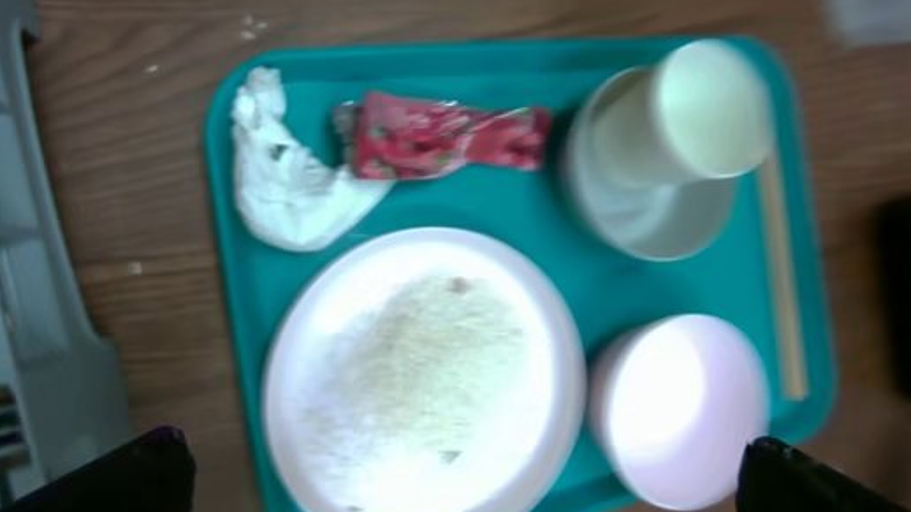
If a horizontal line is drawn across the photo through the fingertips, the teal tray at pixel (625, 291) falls above it.
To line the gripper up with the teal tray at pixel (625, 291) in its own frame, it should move 108 millimetres right and 122 millimetres down.
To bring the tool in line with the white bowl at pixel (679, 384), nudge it right.
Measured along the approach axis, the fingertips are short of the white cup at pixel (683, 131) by 234 millimetres.
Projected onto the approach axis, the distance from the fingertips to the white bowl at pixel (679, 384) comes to 242 millimetres.
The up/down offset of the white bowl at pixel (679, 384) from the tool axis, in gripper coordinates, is 178 millimetres down.
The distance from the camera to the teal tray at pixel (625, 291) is 394 millimetres.
